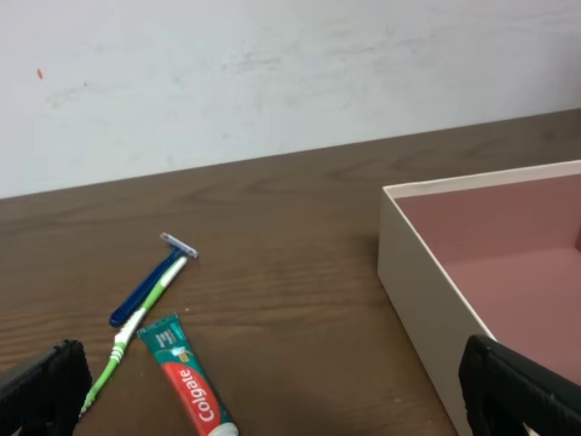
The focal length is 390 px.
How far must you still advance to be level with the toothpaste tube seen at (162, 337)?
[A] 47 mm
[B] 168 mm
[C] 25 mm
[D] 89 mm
[B]
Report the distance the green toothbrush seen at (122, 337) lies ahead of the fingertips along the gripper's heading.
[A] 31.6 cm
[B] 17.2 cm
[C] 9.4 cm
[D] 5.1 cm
[B]
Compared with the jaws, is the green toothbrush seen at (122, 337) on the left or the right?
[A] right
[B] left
[B]
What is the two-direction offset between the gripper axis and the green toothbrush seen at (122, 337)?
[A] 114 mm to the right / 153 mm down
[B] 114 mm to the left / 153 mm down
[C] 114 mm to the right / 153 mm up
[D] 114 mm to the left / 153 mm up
[B]
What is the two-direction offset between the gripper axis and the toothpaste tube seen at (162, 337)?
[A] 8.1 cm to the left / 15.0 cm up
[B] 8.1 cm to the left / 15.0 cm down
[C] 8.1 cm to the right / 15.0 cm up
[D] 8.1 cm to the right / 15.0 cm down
[B]
